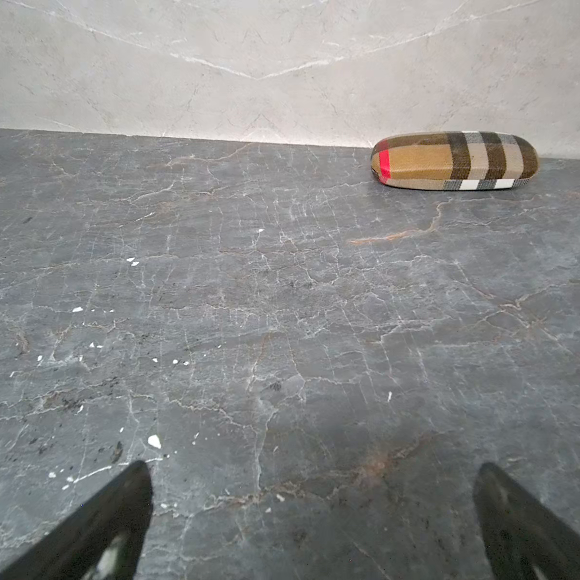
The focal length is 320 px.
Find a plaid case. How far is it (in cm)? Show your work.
Location: (456, 160)
Endpoints: (371, 162), (538, 159)
Size in pixels = √((538 - 371)² + (162 - 159)²) = 167 px
Actual size ≈ 16.1 cm
Distance from the camera = focal length · actual size / size in pixels = 320 · 16.1 / 167 = 30.9 cm
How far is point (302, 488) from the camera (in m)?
0.165
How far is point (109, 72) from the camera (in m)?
0.405
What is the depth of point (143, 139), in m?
0.416
